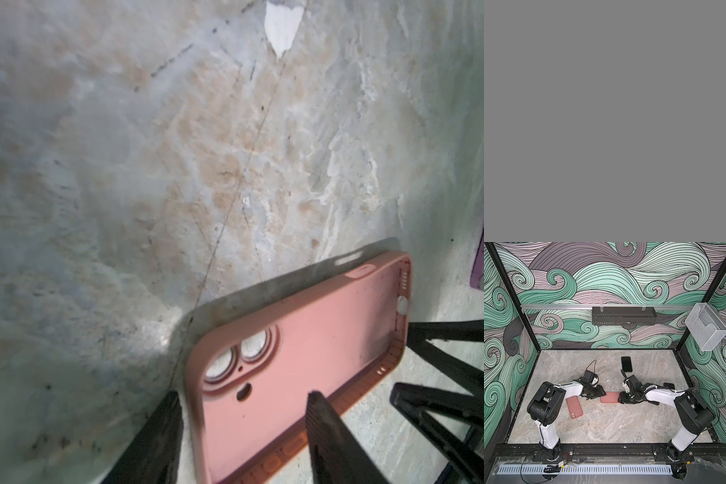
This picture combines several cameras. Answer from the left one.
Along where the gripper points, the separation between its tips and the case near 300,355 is 3.3 centimeters.
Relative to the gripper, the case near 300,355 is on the right.
